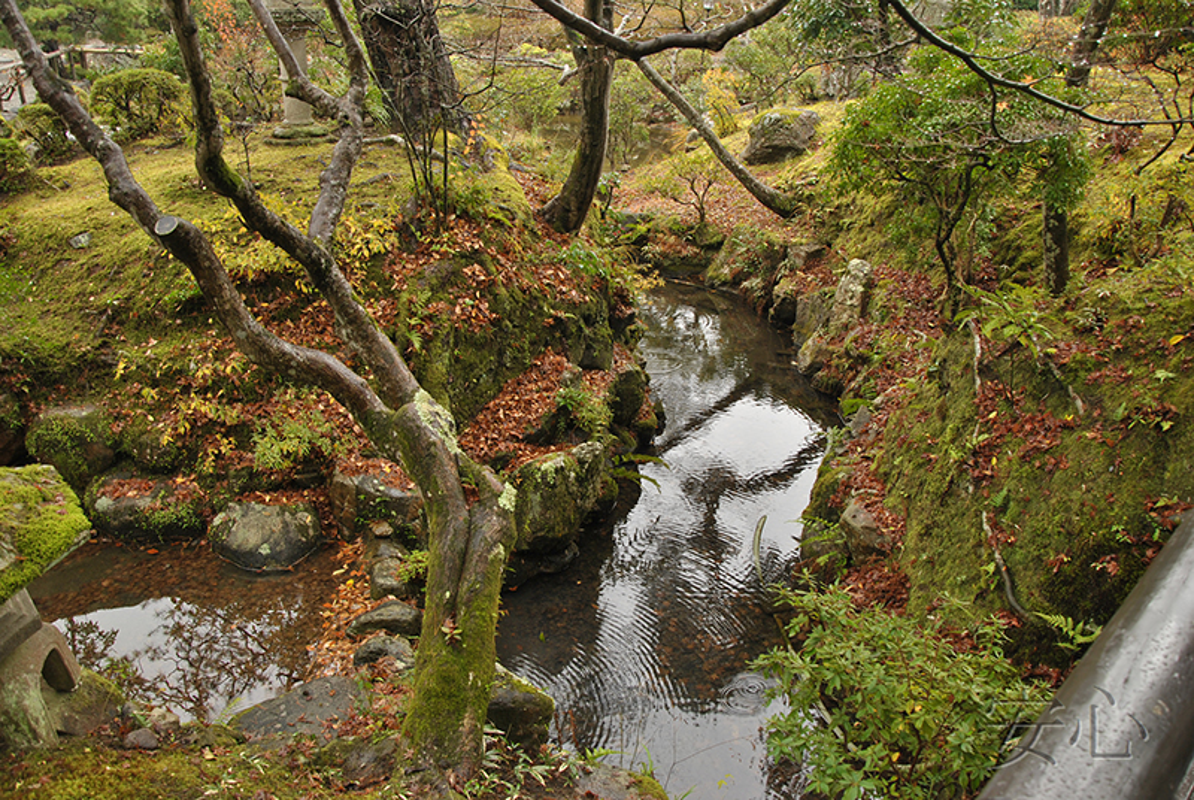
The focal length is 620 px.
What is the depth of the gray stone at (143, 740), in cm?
298.6
